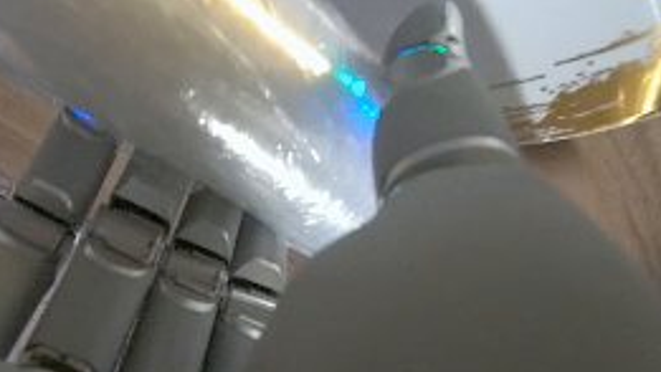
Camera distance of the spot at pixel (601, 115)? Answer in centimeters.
18.5 cm.
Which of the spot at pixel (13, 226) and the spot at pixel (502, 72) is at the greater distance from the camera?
The spot at pixel (502, 72).
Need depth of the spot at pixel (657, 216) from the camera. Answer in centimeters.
26.0 cm.
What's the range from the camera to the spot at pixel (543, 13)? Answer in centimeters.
17.1 cm.
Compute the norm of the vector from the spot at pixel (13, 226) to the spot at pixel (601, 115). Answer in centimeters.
16.4 cm.
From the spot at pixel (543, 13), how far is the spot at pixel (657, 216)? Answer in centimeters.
13.0 cm.
